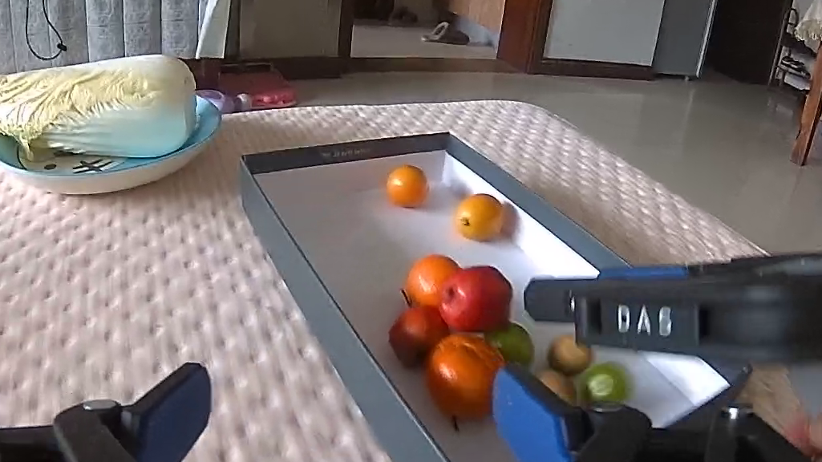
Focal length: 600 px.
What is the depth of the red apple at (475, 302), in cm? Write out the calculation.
Real size ≈ 3.1 cm
Edges: (475, 266), (475, 332)
Size in pixels = 332 − 266 = 66 px
Distance from the camera = focal length × real size ÷ size in pixels = 600 × 3.1 ÷ 66 = 28.2 cm
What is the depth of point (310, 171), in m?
0.434
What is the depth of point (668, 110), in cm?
257.6
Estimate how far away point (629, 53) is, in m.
2.856
